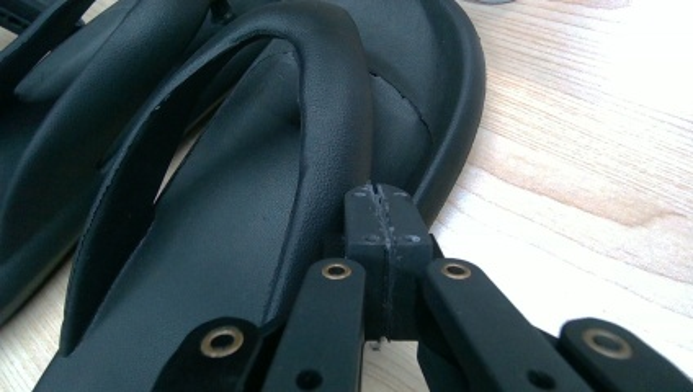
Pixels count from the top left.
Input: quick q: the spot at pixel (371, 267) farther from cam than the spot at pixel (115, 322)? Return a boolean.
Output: false
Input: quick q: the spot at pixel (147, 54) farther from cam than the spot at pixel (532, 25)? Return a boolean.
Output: false
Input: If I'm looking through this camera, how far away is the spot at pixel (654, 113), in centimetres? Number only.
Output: 14.6
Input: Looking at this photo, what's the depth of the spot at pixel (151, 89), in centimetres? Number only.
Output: 16.2
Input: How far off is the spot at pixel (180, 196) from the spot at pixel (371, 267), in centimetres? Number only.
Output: 13.1
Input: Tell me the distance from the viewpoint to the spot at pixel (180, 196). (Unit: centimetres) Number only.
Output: 17.5
